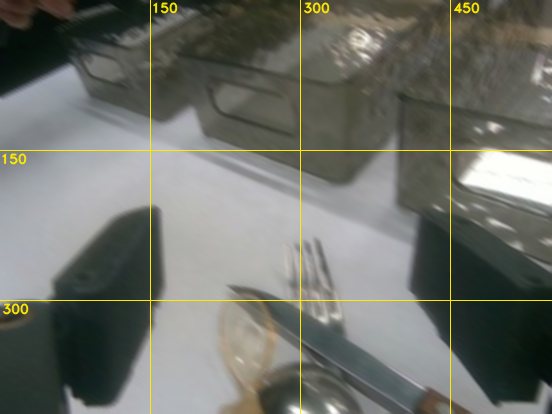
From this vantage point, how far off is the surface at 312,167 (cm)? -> About 28.3 cm.
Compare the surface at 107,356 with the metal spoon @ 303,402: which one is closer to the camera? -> The nearer one is the surface at 107,356.
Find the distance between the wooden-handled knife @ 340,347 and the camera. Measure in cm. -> It's 18.6 cm away.
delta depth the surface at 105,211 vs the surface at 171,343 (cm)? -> Something like 8.9 cm.
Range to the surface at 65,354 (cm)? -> The camera is 6.3 cm from the surface at 65,354.
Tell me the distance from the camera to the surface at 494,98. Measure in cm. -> Somewhere near 32.8 cm.
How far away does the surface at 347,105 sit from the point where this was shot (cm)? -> Estimated at 23.8 cm.
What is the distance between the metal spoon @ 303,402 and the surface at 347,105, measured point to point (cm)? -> 16.1 cm
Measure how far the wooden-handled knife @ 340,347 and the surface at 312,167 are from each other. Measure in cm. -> My estimate is 13.4 cm.
